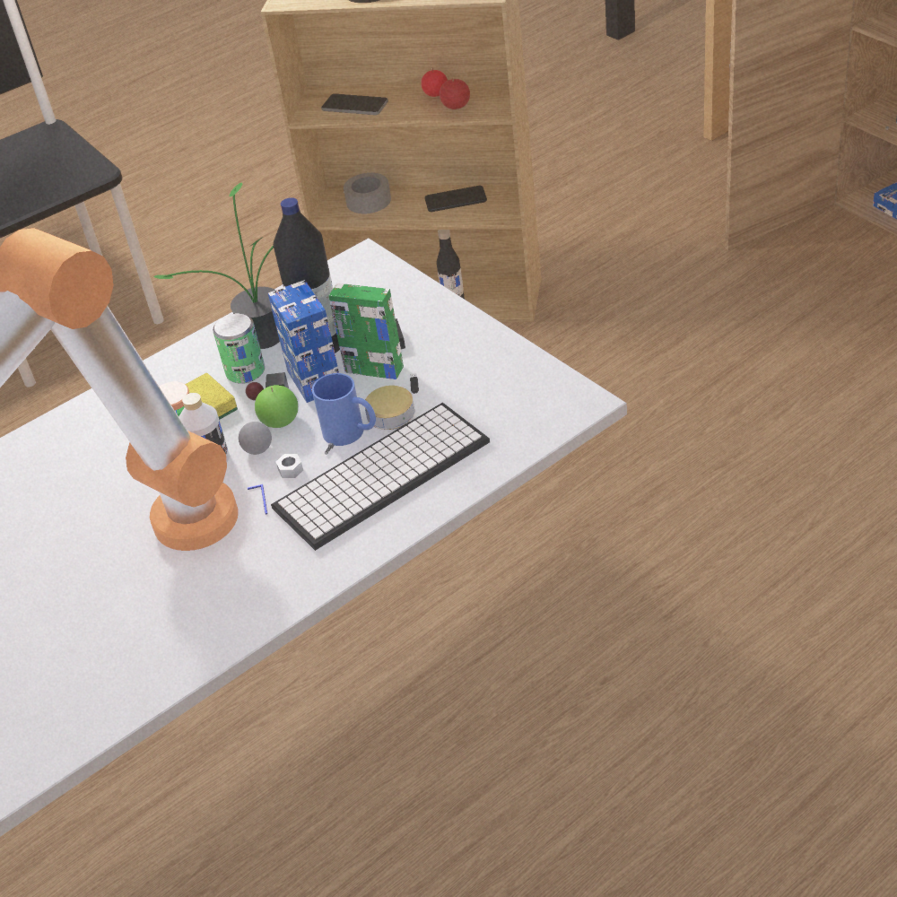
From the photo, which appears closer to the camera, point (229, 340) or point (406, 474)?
point (406, 474)

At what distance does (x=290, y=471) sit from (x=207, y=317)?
1.511 meters

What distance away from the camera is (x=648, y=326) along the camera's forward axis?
3.436 m

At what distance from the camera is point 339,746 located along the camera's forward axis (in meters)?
2.602

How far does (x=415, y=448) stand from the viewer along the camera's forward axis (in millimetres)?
2283

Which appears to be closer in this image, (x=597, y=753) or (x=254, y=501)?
(x=254, y=501)

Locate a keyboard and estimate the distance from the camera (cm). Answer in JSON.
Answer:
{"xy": [378, 475], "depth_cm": 224.0}

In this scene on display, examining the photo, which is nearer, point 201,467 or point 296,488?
point 201,467

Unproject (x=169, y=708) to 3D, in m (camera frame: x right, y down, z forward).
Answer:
(-0.402, 0.374, 1.959)

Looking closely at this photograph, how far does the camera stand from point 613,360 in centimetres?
335.4

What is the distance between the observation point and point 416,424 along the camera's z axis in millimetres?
2323

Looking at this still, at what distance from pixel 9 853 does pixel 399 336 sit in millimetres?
1196

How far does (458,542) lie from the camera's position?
9.714 ft

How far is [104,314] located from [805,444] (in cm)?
175.9

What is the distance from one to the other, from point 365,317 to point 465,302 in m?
0.292

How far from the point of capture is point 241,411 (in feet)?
7.968

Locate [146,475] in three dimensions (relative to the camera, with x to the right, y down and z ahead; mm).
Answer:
(-470, 43, 2117)

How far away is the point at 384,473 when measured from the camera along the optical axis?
7.360 ft
